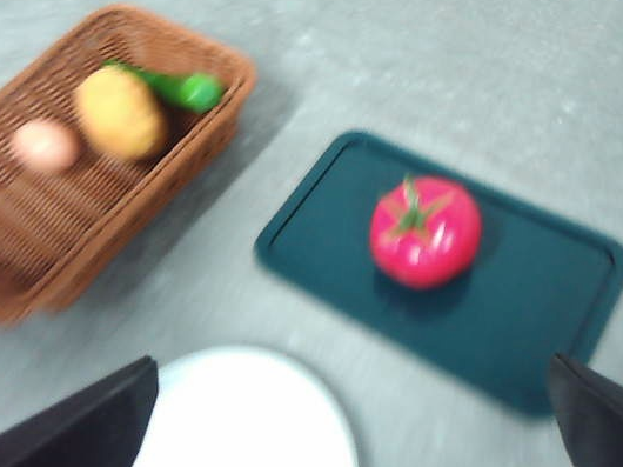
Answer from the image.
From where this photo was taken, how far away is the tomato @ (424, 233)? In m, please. 0.359m
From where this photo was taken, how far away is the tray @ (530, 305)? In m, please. 0.396m
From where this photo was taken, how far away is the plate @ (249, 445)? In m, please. 0.367m
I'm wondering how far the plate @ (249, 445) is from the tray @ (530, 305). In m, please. 0.226m
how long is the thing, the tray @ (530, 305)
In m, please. 0.263m
